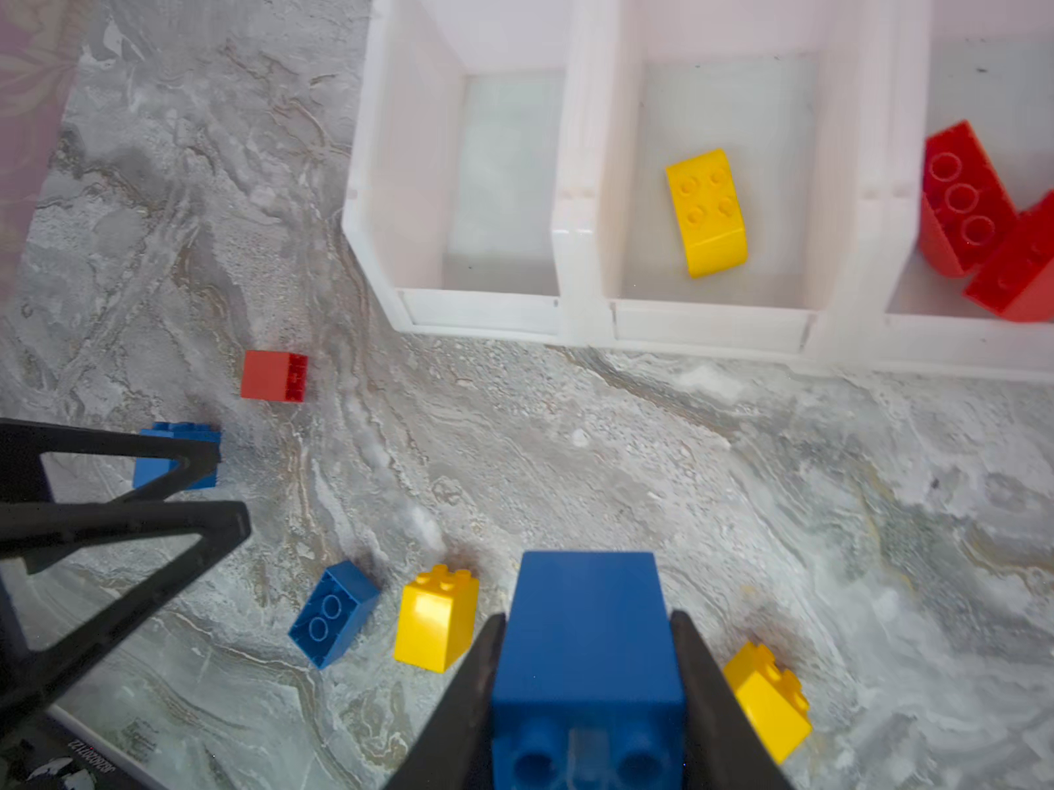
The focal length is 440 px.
- If someone accidentally deleted half the image and the yellow lego at (708, 211) survived, which half went, right or left? Format: JSON
- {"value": "left"}
- Is the yellow lego at (708, 211) neither left of the centre nor in the exact middle of the photo? Format: JSON
- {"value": "yes"}
